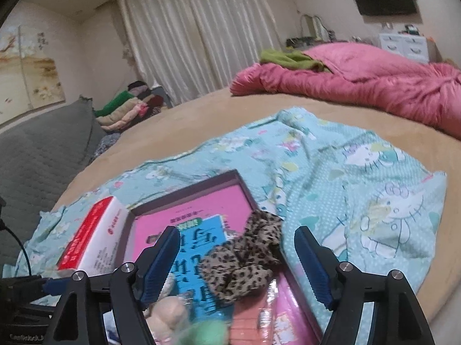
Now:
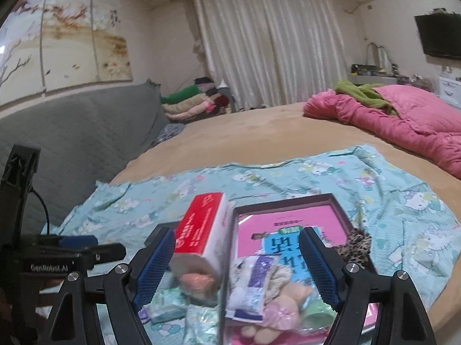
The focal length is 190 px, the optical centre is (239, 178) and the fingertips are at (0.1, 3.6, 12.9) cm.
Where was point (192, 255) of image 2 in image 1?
[72, 270]
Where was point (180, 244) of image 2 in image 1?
[66, 260]
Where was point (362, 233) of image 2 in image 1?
[264, 217]
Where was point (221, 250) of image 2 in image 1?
[107, 261]
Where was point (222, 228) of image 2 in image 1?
[109, 235]
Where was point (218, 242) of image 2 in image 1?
[103, 253]
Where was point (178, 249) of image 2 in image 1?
[63, 265]
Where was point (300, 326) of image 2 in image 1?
out of view
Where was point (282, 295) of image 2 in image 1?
[153, 316]
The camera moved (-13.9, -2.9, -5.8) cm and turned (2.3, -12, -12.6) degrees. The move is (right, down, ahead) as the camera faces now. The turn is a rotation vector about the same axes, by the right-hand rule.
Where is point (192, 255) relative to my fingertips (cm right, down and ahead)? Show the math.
In image 1: (72, 270)
Lens distortion: too large to triangulate
Depth: about 25.0 cm
Right of the camera: about -6.6 cm
Down from the camera: about 11.0 cm
Offset = (right, down, depth) - fingertips = (-6.6, 11.0, 25.0) - (0.1, 3.6, 12.9) = (-6.7, 7.4, 12.1) cm
Between the fingers? no
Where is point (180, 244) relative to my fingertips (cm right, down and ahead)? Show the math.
In image 1: (66, 260)
Lens distortion: too large to triangulate
Depth: about 27.2 cm
Right of the camera: about -9.2 cm
Down from the camera: about 10.2 cm
Offset = (right, down, depth) - fingertips = (-9.2, 10.2, 27.2) - (0.1, 3.6, 12.9) = (-9.3, 6.6, 14.3) cm
Between the fingers? no
